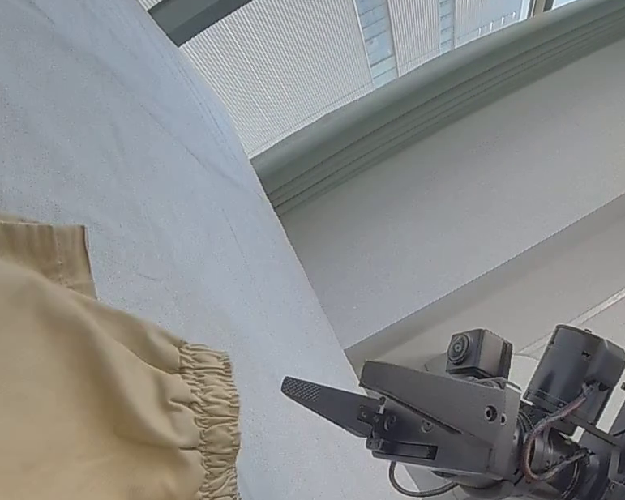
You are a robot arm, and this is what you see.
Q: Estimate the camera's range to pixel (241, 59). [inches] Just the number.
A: 58.2
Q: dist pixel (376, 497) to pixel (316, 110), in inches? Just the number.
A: 64.9
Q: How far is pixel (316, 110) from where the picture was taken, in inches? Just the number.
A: 73.8
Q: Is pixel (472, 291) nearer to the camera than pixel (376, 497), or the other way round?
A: pixel (376, 497)
